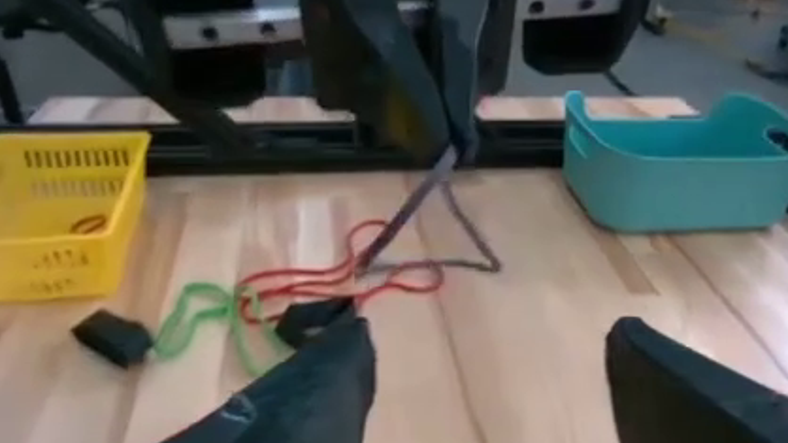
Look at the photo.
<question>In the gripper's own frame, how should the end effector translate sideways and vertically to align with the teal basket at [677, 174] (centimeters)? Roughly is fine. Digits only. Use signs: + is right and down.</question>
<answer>17, 6</answer>
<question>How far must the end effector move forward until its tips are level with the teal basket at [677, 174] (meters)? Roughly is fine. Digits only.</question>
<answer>0.37</answer>
